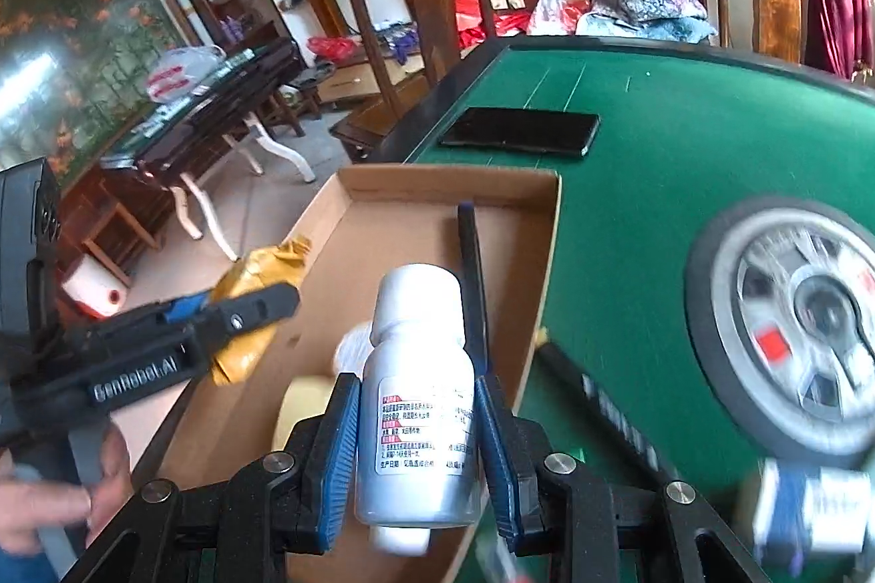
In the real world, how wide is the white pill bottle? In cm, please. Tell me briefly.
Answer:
Maybe 2.9 cm.
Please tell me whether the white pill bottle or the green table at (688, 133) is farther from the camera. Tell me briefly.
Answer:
I think the green table.
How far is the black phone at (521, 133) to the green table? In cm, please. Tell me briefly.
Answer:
~16.8 cm
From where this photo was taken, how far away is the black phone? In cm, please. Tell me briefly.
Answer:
Around 36.9 cm.
